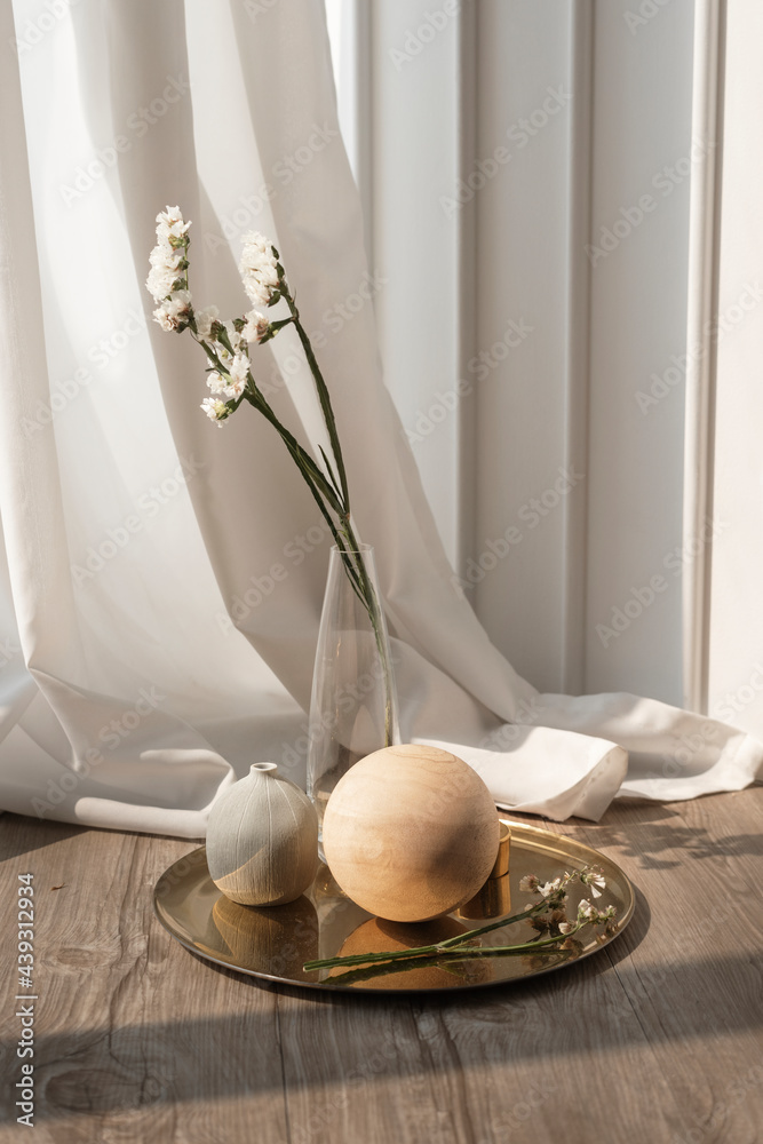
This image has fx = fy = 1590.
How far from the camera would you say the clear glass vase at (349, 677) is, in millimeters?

About 1067 millimeters from the camera.

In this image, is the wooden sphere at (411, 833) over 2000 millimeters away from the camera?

no

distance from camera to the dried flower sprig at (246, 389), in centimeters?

It's roughly 105.5 centimeters from the lens.

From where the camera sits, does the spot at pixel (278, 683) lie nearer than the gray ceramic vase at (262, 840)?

no

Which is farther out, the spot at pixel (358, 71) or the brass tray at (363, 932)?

The spot at pixel (358, 71) lies farther out.

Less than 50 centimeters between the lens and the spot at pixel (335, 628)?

no

